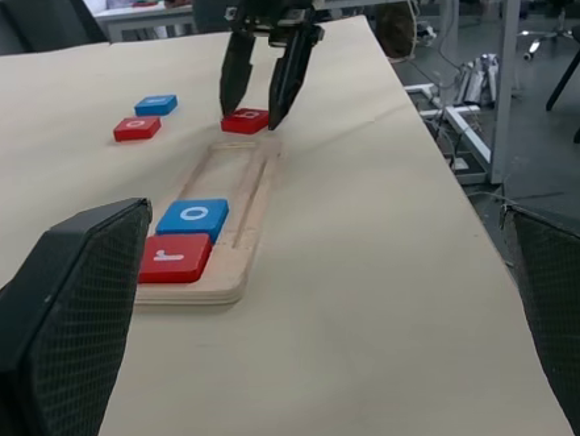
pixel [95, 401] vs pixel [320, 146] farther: Pixel [320, 146].
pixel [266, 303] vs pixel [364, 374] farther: Pixel [266, 303].
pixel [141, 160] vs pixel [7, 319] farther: Pixel [141, 160].
